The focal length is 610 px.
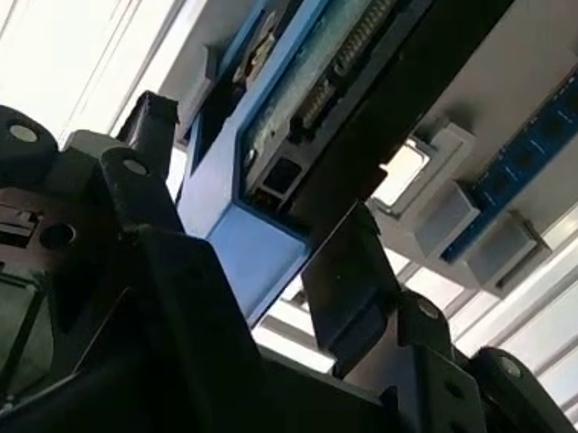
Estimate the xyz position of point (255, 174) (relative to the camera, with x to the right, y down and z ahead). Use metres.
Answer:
(-0.008, -0.009, 0.133)

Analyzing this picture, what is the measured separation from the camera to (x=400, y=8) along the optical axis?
0.383ft

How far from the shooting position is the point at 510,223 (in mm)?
321

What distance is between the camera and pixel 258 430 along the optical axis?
6.9cm

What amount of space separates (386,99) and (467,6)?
2.2 centimetres

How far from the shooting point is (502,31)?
273mm

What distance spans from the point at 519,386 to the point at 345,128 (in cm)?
5.9

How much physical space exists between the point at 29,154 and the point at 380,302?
73 mm

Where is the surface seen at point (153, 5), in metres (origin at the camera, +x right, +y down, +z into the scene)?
(-0.059, -0.093, 0.259)

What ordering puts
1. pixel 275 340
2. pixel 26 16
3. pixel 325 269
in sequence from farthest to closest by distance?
pixel 275 340, pixel 26 16, pixel 325 269

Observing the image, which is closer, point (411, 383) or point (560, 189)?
point (411, 383)

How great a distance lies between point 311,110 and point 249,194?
23 millimetres

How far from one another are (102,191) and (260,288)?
53 millimetres

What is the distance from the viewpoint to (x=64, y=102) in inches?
10.97

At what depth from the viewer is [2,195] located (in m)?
0.090

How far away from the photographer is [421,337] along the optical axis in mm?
115

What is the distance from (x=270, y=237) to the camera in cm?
13.6

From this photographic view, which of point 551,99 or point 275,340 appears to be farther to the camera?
point 275,340

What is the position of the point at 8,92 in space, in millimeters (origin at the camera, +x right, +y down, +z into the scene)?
(-133, -59, 273)

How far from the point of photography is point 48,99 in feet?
0.908

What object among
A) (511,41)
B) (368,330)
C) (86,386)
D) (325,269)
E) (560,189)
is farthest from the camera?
(560,189)
